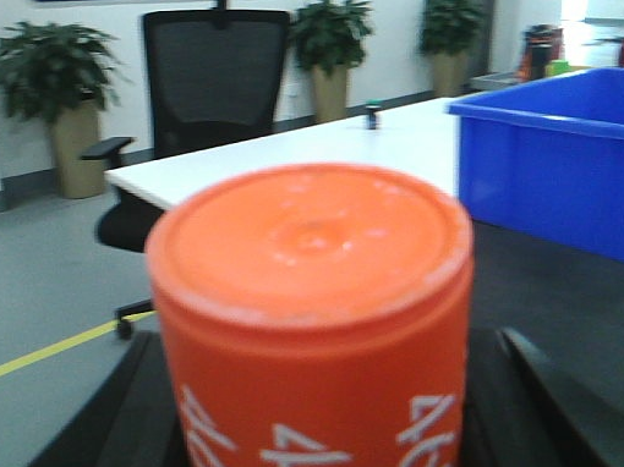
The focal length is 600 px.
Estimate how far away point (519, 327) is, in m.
0.635
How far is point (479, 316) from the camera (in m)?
0.662
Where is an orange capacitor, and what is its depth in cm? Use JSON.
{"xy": [311, 336], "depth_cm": 7.0}
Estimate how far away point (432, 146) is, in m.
1.524
